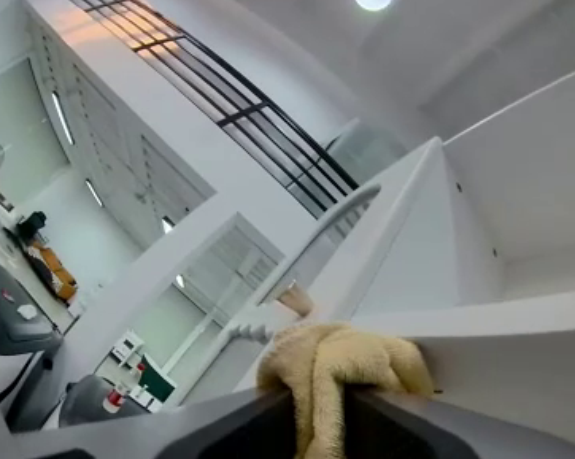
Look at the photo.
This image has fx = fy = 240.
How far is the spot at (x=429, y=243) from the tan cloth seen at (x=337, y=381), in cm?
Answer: 16.8 cm.
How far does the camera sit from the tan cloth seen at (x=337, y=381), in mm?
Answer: 86 mm.
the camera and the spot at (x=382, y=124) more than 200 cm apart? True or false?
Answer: True.
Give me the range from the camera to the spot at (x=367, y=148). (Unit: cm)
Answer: 331.3 cm.
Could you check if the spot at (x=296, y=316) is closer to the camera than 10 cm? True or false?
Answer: False.
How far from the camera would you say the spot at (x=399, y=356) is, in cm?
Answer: 9.2 cm.
